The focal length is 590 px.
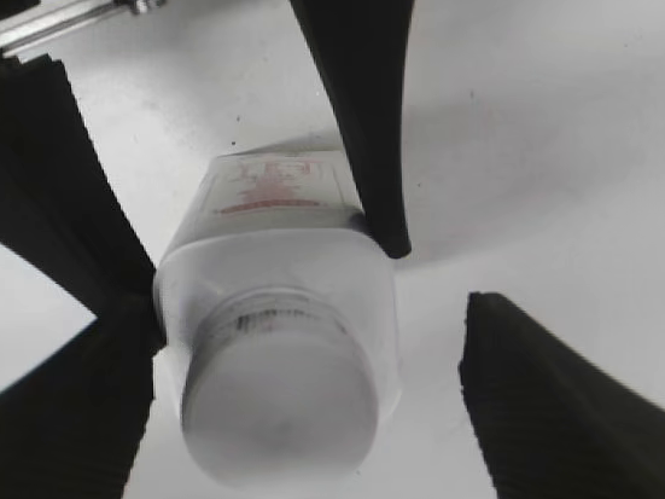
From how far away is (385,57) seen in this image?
0.362 feet

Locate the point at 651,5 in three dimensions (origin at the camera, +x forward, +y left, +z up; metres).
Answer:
(0.213, -0.114, 0.087)

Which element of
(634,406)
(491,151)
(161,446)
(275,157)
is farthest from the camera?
(161,446)

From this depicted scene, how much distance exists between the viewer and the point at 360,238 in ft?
0.444

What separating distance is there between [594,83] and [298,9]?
0.156 metres

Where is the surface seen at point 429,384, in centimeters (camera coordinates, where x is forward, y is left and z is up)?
(25.9, -4.1, -5.8)

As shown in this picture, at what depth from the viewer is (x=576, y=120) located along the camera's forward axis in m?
0.225

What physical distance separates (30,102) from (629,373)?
0.249 meters

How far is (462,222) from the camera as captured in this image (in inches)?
9.30

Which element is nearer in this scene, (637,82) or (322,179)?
(322,179)

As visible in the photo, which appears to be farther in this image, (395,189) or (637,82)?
(637,82)

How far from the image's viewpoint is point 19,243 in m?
0.115

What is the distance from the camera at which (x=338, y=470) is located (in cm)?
11.8

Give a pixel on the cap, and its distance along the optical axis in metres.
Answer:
[278,416], 0.113 metres

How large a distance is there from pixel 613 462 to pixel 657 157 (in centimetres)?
19.5

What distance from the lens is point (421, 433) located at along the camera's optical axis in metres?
0.266

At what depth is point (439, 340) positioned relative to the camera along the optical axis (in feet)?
0.828

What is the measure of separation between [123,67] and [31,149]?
10.9cm
